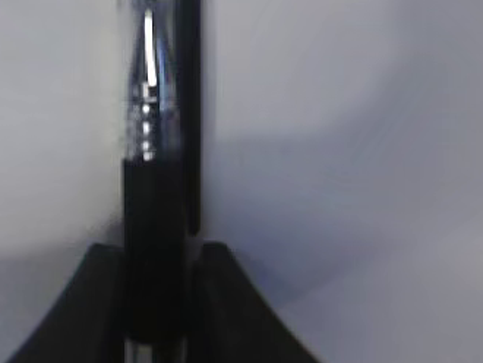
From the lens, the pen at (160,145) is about 11 centimeters away.
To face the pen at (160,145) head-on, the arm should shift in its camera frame up.
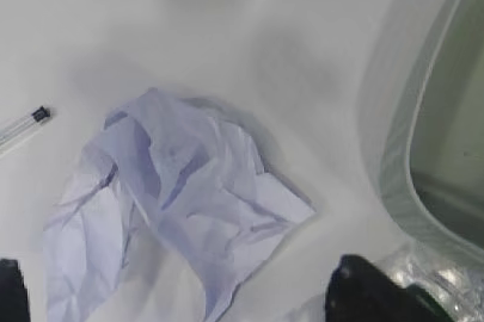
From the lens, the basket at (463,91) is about 36 centimeters away.
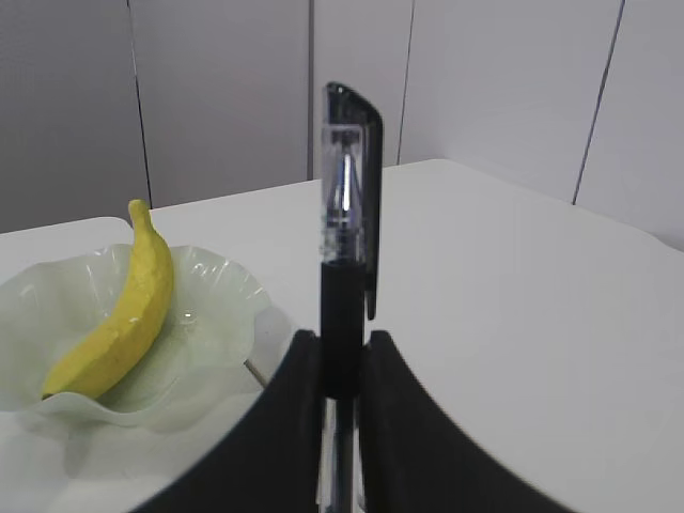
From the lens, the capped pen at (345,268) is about 11 centimeters away.
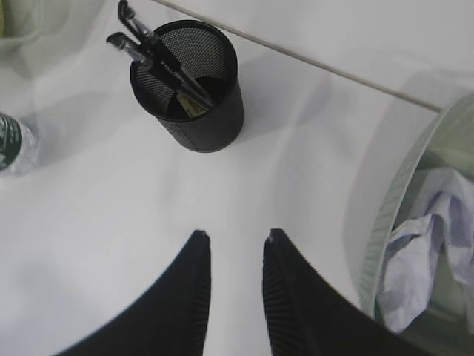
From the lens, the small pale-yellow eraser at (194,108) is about 36 centimeters away.
